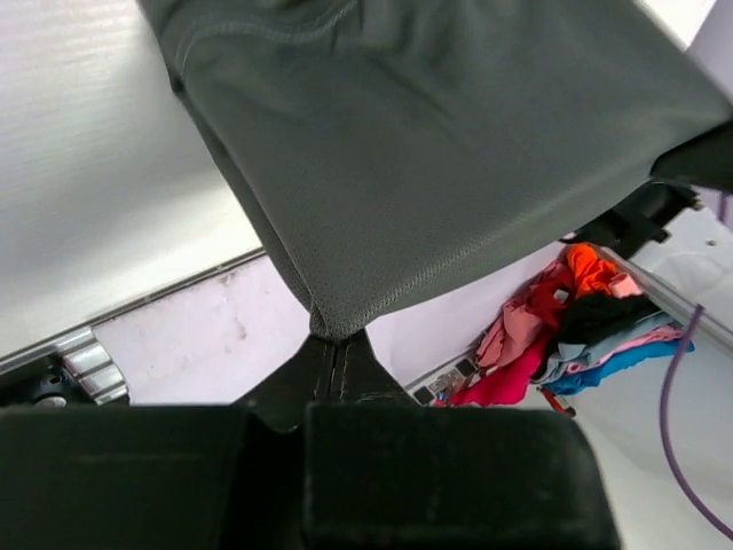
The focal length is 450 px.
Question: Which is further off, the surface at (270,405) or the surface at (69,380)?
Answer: the surface at (69,380)

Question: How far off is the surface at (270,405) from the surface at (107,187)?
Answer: 21.4 cm

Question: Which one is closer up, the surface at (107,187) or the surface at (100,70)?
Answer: the surface at (100,70)

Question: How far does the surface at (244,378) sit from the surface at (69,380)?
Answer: 16.7 cm

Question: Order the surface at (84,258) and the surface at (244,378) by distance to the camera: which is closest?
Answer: the surface at (84,258)

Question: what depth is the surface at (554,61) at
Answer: 19.9 cm

